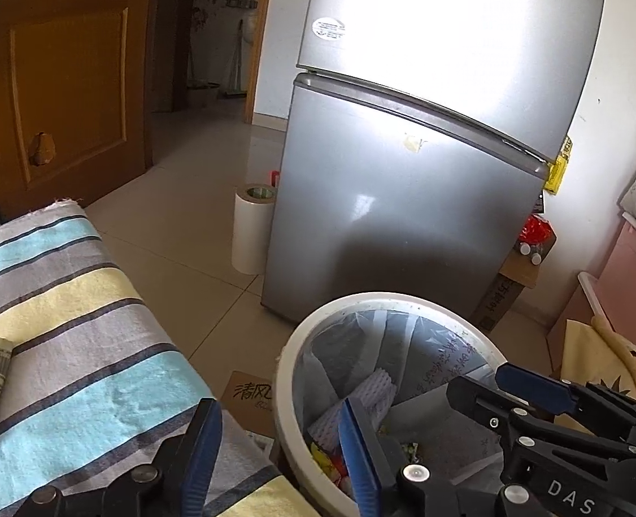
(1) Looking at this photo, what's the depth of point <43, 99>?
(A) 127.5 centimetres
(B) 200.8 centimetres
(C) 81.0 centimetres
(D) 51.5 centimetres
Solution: C
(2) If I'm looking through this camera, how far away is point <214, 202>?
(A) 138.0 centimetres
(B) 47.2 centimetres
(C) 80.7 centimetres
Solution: A
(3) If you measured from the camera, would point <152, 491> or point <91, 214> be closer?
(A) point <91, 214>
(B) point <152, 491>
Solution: B
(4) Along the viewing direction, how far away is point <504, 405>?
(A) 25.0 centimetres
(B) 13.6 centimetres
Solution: B
